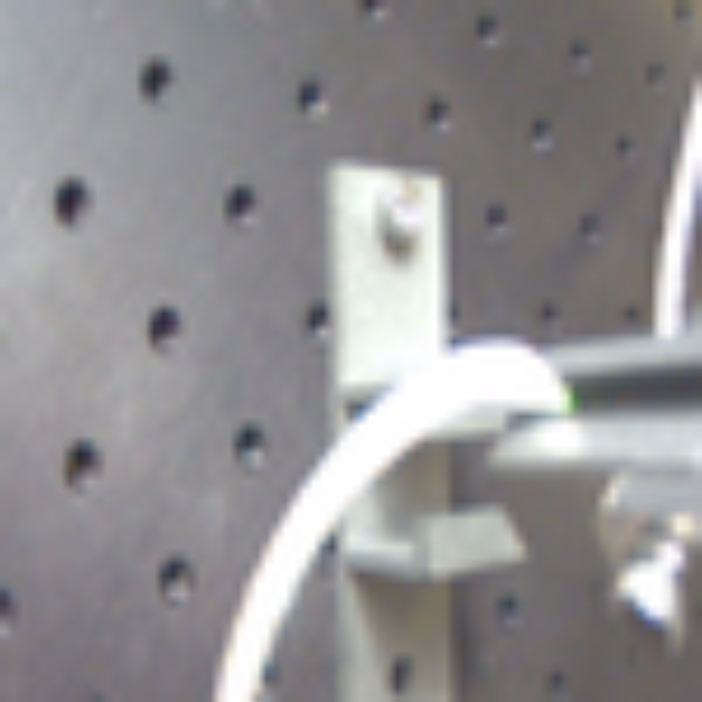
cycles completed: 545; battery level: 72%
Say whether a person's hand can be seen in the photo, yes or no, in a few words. No, no hand is visible.
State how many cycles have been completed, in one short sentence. 545 cycles have been completed.
Determine the distance from pixel column 313, row 472 to the point at column 407, row 294. Reply in plain English. A straight line from pixel column 313, row 472 to the point at column 407, row 294 would be 36 mm long.
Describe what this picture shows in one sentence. A thick white cable curves past a pale metal bracket mounted on a dark panel full of small holes.
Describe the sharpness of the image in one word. Blurry
